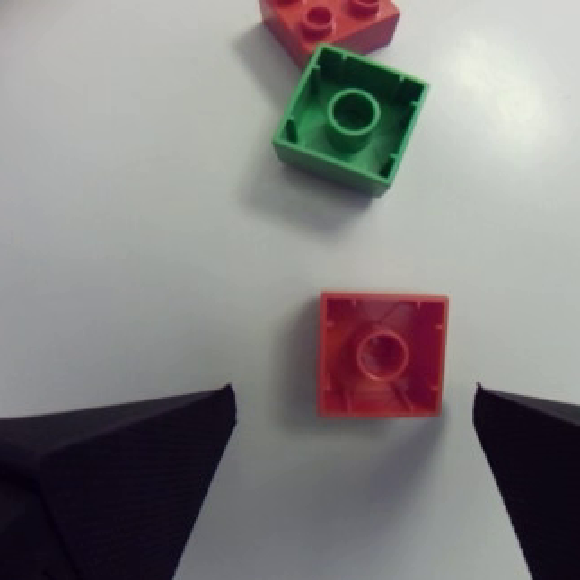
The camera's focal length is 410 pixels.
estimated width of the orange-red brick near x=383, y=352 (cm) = 3.2
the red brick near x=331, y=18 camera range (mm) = 94
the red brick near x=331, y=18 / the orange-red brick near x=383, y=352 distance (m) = 0.093
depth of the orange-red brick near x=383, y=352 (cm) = 10.5
